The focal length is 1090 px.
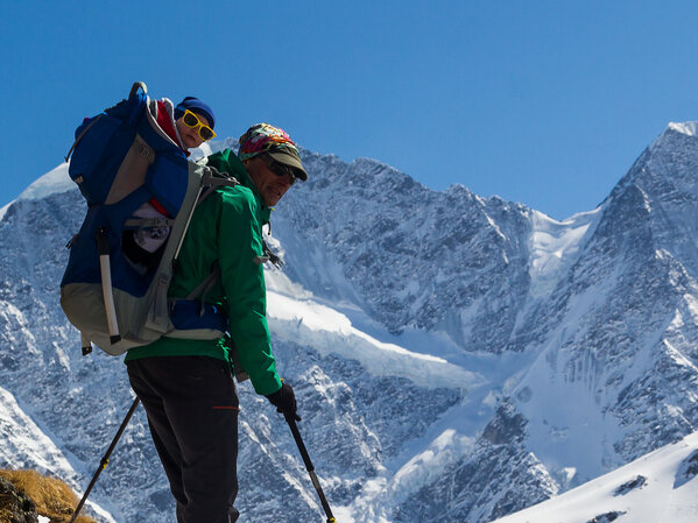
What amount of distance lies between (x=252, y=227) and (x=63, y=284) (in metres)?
0.90

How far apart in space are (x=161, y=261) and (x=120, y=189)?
0.38 meters

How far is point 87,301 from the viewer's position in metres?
5.20

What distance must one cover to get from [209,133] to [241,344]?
1.16m

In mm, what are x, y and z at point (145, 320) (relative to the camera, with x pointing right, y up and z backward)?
(-937, -279, -5234)

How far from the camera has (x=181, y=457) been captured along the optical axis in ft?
19.3

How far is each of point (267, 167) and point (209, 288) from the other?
76cm

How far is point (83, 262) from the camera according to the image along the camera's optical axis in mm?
5259

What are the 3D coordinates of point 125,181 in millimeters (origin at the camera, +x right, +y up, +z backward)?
(-1032, 372, -5294)

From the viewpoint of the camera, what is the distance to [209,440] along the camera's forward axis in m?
5.42

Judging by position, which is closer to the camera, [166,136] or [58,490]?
[166,136]

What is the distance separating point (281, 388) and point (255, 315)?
370 mm

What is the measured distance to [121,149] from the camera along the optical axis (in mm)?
5306

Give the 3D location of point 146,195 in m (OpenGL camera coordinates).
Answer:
(-0.94, 0.31, -5.29)

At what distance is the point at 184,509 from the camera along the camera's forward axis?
18.6ft

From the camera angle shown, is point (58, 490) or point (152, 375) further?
point (58, 490)

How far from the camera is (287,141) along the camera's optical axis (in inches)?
233

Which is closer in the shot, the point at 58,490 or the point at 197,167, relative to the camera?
the point at 197,167

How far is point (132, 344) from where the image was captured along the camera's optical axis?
5221mm

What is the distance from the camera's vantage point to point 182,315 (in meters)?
5.35

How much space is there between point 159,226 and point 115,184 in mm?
272
